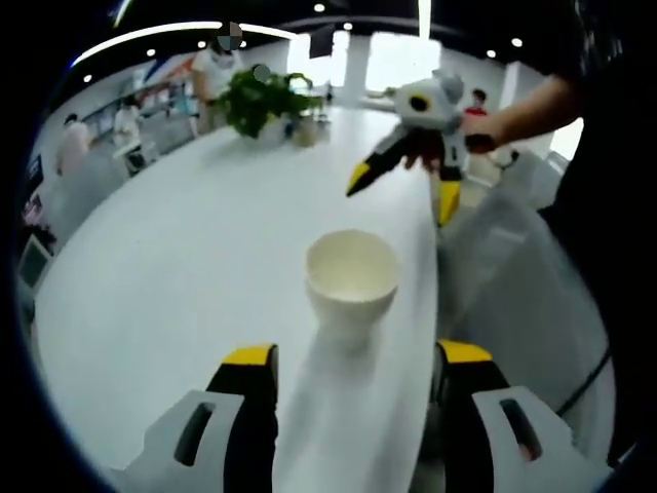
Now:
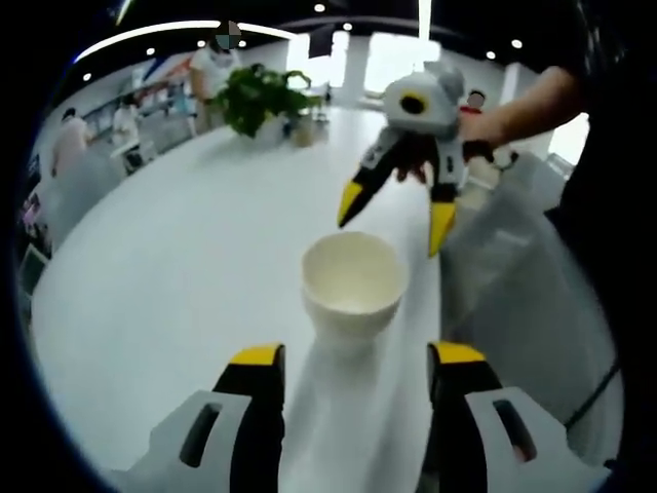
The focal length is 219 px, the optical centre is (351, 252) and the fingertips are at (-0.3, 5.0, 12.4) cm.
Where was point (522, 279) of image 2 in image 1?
[516, 275]
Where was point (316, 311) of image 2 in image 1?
[319, 301]
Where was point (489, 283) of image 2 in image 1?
[485, 279]
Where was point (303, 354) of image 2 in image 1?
[306, 345]
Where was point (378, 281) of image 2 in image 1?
[377, 271]
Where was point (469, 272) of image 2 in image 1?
[466, 269]
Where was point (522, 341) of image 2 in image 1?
[517, 334]
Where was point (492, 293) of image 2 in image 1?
[489, 288]
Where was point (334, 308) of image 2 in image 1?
[336, 297]
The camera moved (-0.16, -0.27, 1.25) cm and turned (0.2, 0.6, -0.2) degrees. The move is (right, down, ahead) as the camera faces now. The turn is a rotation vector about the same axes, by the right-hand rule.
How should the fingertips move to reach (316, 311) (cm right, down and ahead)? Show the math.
Match in image 1: (319, 301)
Lens distortion: small
Without the rotation = (319, 301) rotated by (-0.2, -0.6, 0.2) degrees = (316, 302)
Disparity in y = 302 − 311 = -9 px, too small to triangulate
Depth ≈ 13.4 cm
Right of the camera = (x − centre x) × depth / focal length = (316 − 351) × 13.4 / 219 = -2.1 cm
Down from the camera = (y − centre y) × depth / focal length = (311 − 252) × 13.4 / 219 = 3.6 cm
Offset = (right, down, depth) − fingertips = (-2.1, 3.6, 13.4) − (-0.3, 5.0, 12.4) = (-1.8, -1.4, 1.0) cm
Is that point where the fingertips would close? maybe
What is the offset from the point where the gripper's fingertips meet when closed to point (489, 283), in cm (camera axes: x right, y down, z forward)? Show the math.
Match in image 1: (485, 279)
Lens distortion: too large to triangulate
Depth ≈ 24.0 cm
Right of the camera ≈ 17.7 cm
Down from the camera ≈ 4.0 cm
Offset = (right, down, depth) − fingertips = (17.7, 4.0, 24.0) − (-0.3, 5.0, 12.4) = (18.0, -1.0, 11.6) cm
Is that point where the fingertips would close? no
